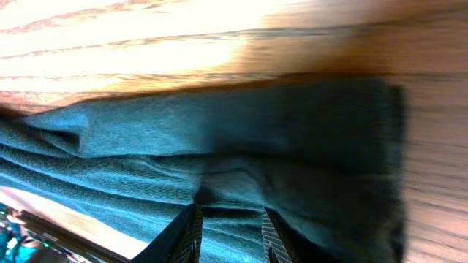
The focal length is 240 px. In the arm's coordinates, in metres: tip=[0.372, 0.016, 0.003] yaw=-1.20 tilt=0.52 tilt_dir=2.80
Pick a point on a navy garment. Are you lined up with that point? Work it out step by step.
Navy garment: at (115, 157)
Where the gripper would land: (236, 205)
Offset right in the image ≈ -0.061 m
Offset up in the image ≈ 0.002 m
Image right, in the arm's axes = (cos(yaw), sin(yaw)) = (cos(-1.20), sin(-1.20)) = (0.362, -0.932)
Image up, in the arm's axes = (-sin(yaw), cos(yaw)) = (0.932, 0.362)
Move = offset right × image right + offset up × image up = -0.061 × (0.362, -0.932) + 0.002 × (0.932, 0.362) = (-0.020, 0.058) m
Goal = tip + move = (0.372, 0.016) + (-0.020, 0.058) = (0.352, 0.074) m
Distance to move = √((-0.020)² + 0.058²) = 0.061 m
Lined up (within 0.02 m)? 0.061 ≥ 0.02, so no
